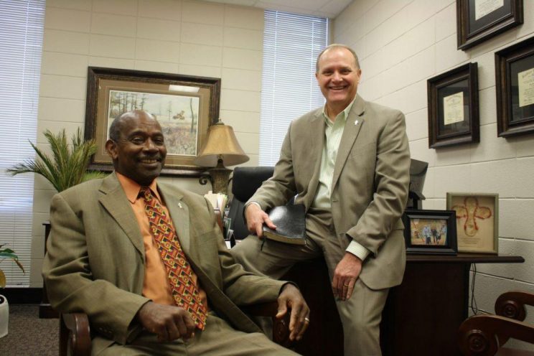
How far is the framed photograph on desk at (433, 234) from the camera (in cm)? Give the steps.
Edges: (403, 234), (457, 234)
Actual size: about 24.0 cm
Size in pixels = 457 - 403 = 54 px
Focal length: about 440 px
Distance from the camera = focal length * actual size / size in pixels = 440 * 24.0 / 54 = 195.6 cm
